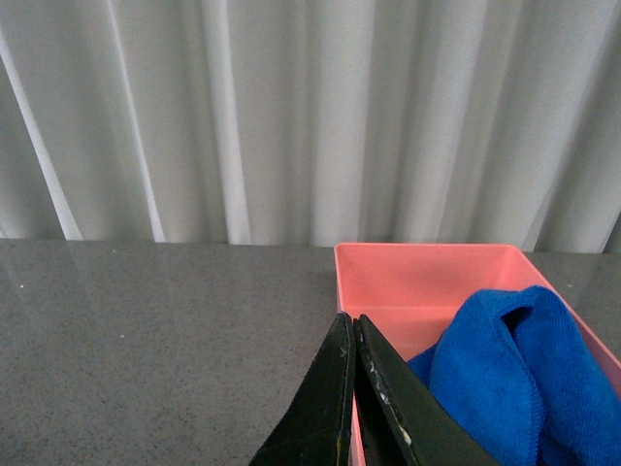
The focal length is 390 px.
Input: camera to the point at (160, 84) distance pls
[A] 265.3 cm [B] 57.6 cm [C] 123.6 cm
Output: B
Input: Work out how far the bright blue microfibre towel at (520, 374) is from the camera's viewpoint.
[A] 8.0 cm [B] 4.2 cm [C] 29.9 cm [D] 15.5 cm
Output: C
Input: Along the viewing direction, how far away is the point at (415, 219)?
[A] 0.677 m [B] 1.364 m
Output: A
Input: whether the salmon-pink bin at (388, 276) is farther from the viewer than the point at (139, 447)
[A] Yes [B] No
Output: A
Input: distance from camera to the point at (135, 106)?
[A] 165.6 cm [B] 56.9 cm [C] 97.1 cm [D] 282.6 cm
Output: B
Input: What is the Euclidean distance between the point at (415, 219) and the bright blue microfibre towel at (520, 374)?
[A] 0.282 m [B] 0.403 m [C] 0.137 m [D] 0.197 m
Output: B
